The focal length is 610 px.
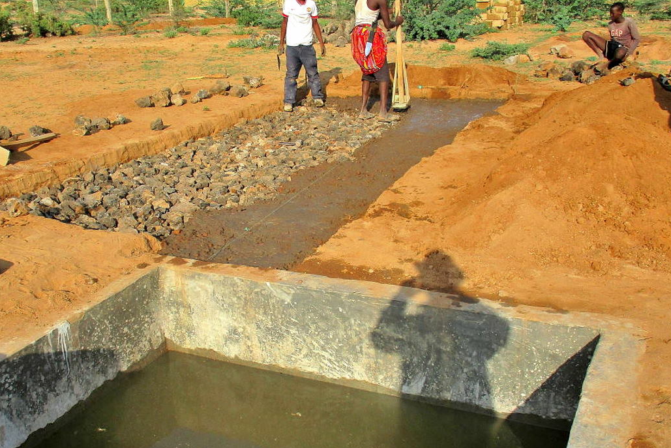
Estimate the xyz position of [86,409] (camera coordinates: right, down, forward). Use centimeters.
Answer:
(-158, 117, 382)

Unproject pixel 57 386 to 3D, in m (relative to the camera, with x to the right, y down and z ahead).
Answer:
(-1.65, 0.96, 3.57)

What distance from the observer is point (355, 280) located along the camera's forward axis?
13.0ft

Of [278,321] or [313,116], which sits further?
[313,116]

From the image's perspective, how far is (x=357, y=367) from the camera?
392 cm

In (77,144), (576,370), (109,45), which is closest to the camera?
(576,370)

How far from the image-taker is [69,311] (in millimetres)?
3637

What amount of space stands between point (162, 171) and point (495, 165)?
11.1ft

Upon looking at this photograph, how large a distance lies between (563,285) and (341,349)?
4.72 ft

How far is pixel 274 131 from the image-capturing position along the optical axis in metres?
8.03

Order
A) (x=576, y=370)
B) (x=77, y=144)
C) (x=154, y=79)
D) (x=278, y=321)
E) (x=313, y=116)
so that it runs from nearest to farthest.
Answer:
(x=576, y=370) < (x=278, y=321) < (x=77, y=144) < (x=313, y=116) < (x=154, y=79)

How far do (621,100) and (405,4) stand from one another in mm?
10217

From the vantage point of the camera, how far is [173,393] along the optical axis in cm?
422

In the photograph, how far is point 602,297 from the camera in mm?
3678

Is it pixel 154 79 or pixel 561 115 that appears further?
pixel 154 79

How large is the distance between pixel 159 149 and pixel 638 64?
26.6 feet

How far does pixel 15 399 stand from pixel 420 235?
292cm

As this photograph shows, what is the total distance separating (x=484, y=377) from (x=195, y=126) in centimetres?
531

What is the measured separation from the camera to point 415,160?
274 inches

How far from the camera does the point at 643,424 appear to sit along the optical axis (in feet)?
8.56

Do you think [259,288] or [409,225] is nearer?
[259,288]

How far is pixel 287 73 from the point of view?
867 cm

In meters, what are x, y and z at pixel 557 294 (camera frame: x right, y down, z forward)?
(1.34, 0.43, 3.73)
